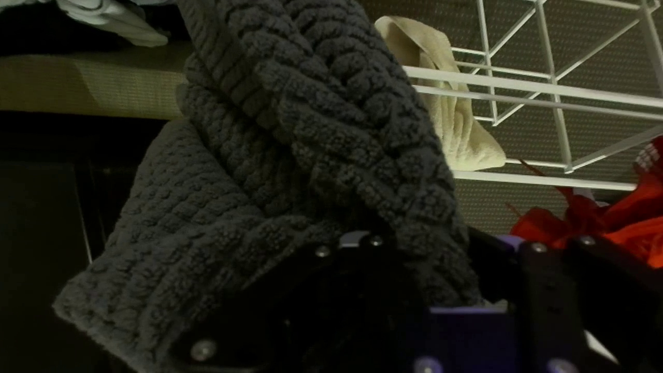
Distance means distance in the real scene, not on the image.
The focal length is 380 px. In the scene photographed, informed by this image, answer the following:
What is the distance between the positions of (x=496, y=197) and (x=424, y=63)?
3.570 feet

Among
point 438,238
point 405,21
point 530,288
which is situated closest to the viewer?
point 530,288

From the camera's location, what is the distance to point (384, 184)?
0.141 meters

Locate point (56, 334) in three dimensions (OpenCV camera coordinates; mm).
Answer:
(-515, 272, 705)

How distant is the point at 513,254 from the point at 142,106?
0.728m

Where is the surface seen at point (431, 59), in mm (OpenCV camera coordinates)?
(203, -267, 793)

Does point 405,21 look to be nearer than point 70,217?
No

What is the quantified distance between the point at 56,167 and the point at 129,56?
259mm

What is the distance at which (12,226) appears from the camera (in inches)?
23.23

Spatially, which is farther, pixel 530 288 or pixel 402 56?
pixel 402 56

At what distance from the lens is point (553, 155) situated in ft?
5.167

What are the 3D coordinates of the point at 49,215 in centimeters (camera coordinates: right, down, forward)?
(-44.1, 4.3, 59.1)

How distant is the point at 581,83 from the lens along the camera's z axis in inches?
59.41

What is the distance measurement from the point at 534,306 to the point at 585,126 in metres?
1.748

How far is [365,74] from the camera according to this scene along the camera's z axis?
0.153 m

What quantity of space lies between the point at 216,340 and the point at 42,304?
77.9 cm

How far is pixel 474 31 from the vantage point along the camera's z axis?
4.471 ft

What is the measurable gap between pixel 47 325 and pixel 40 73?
446mm

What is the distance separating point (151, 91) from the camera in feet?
2.255

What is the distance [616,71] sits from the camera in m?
1.504

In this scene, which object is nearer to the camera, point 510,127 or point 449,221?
point 449,221

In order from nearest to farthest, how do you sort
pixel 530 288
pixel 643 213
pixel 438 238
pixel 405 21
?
pixel 530 288 < pixel 438 238 < pixel 643 213 < pixel 405 21

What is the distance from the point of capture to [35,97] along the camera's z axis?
666 millimetres
